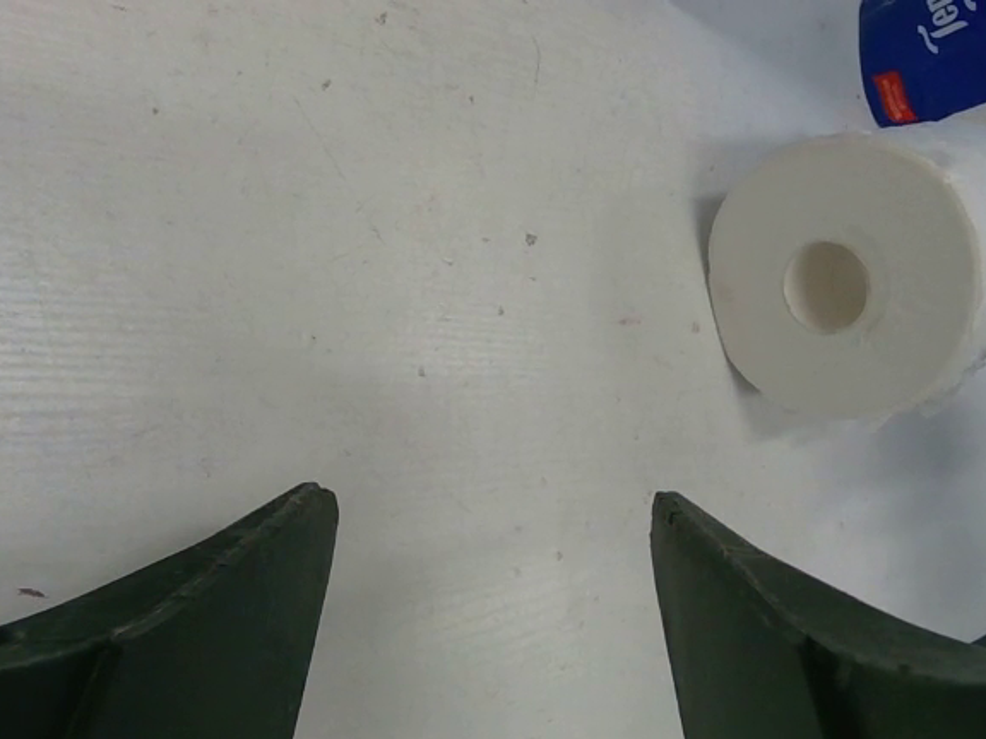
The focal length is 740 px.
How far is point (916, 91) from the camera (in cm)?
41.5
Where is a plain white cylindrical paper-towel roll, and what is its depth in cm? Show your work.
Position in the image: (889, 238)
Edge pixels: (874, 134), (908, 407)
Span in the image = √((908 - 874)² + (407 - 134)²) = 275 px
Physical span ≈ 10.0 cm
Depth = focal length × physical span / span in the image = 740 × 10.0 / 275 = 26.9 cm
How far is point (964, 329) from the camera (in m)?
0.256
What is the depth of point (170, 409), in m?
0.190
